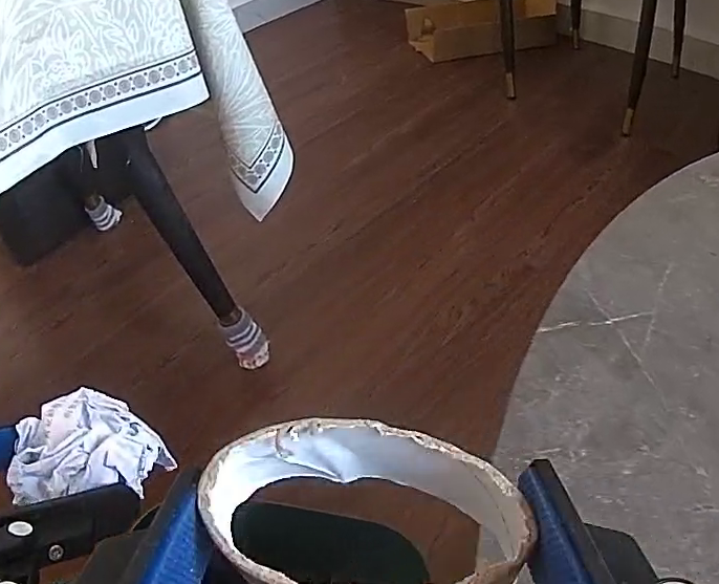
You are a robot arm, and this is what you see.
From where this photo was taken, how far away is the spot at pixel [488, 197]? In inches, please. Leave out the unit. 45.4
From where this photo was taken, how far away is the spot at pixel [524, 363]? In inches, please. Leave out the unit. 7.6
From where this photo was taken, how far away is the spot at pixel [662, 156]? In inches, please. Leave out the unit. 47.2
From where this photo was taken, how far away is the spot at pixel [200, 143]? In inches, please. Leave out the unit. 57.1
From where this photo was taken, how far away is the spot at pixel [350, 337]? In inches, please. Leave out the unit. 36.8
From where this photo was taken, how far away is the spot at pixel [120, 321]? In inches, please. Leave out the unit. 40.1
